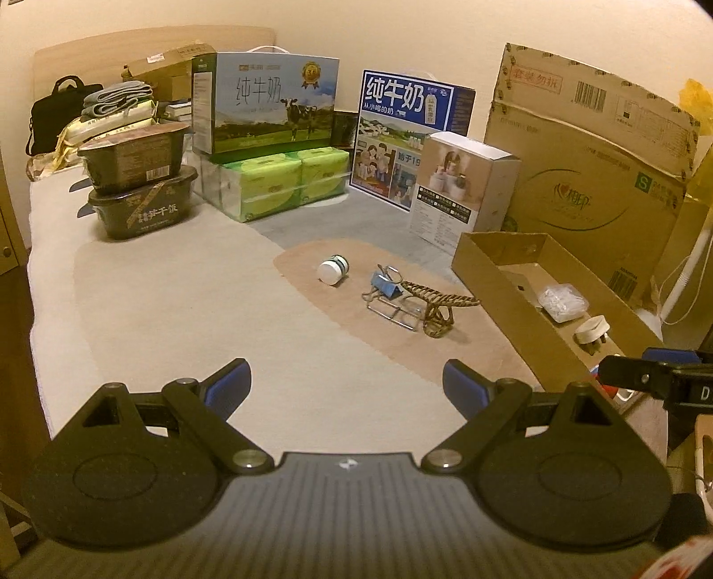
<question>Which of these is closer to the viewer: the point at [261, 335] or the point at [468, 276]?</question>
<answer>the point at [261, 335]</answer>
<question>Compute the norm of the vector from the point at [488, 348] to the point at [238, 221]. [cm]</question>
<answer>roughly 44.5 centimetres</answer>
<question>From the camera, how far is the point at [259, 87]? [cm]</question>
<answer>roughly 49.4 centimetres</answer>
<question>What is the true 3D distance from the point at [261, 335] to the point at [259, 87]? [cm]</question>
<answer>roughly 42.6 centimetres</answer>
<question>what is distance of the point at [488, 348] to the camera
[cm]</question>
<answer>roughly 37.4 centimetres</answer>
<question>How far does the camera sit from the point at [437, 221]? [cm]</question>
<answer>roughly 54.8 centimetres</answer>
